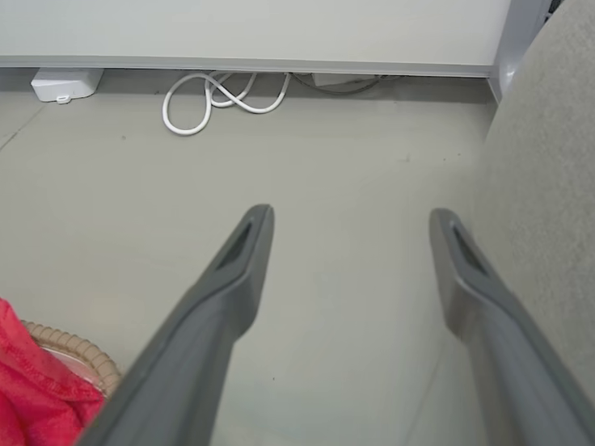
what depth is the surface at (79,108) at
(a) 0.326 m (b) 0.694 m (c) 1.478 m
(b)
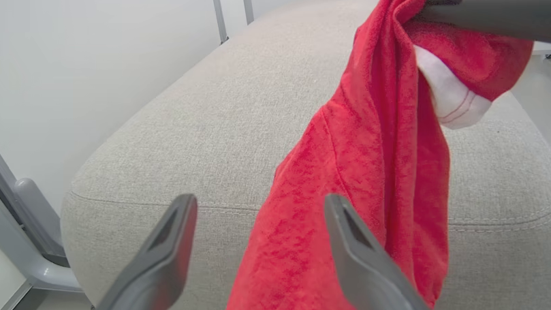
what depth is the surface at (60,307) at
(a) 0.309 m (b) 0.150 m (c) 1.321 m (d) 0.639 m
(d)
